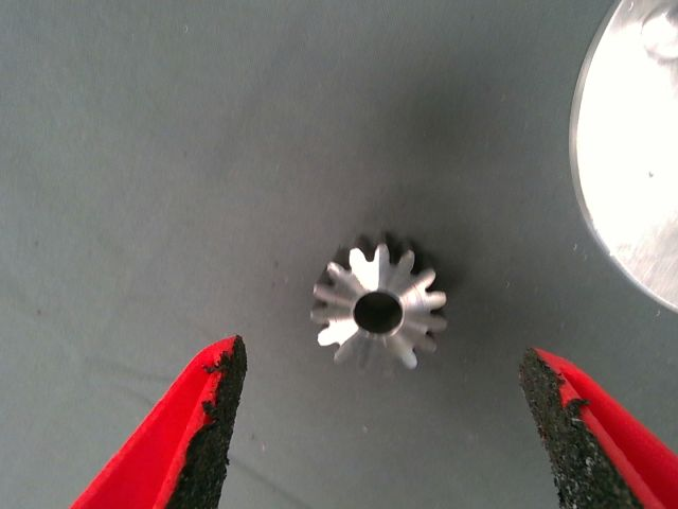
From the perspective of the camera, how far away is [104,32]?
13.5cm

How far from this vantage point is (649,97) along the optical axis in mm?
124

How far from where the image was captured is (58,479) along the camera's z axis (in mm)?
178

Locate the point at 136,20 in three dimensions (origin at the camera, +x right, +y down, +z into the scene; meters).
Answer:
(-0.069, -0.078, 0.133)

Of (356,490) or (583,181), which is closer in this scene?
(583,181)

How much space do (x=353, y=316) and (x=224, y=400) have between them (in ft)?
0.24

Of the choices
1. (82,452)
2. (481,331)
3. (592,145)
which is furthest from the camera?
(82,452)

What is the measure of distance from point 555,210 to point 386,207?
56mm

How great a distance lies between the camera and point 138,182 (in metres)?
0.14

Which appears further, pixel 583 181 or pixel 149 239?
pixel 149 239

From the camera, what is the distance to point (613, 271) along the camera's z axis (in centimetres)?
13.9

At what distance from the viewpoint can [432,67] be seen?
0.13 metres

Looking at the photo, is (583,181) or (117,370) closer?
(583,181)

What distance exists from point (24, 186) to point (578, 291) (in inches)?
7.94

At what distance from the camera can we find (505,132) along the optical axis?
5.19 inches

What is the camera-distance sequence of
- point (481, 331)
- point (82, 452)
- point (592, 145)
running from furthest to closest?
1. point (82, 452)
2. point (481, 331)
3. point (592, 145)

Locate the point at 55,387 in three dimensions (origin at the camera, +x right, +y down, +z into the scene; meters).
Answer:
(-0.119, 0.053, 0.167)

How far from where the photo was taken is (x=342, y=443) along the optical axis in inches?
6.38

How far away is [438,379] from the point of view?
0.501 ft

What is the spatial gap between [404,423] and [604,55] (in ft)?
0.46

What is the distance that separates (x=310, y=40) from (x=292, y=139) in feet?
0.10

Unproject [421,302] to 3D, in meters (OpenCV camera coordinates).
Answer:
(0.026, 0.015, 0.143)

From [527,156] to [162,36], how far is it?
125 mm
